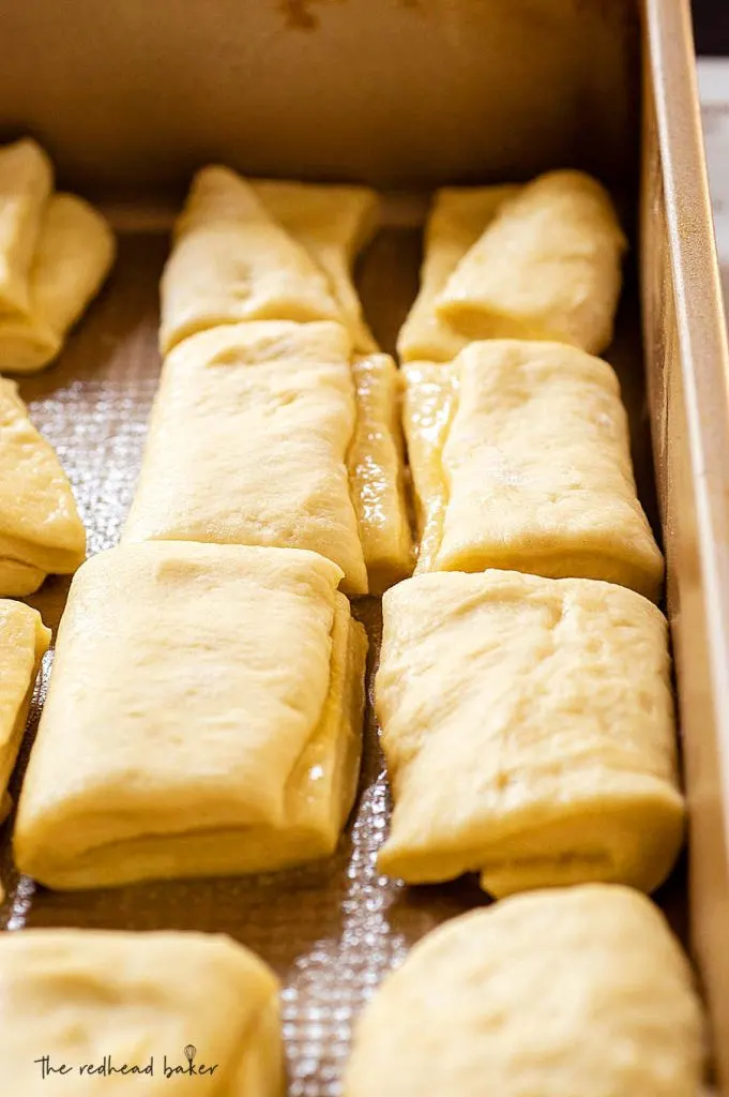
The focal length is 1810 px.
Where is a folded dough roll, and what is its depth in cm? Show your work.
Pixel: (194, 717)
Endpoints: (52, 884), (329, 561)
Size in the image = sqrt((329 - 52)**2 + (884 - 561)**2) = 426 px
Actual size ~ 7.0 cm
Distance from the camera = focal length * actual size / size in the image = 1810 * 7.0 / 426 = 29.7 cm
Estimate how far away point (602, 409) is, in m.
0.36
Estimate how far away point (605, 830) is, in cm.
28.2
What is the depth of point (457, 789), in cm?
28.7
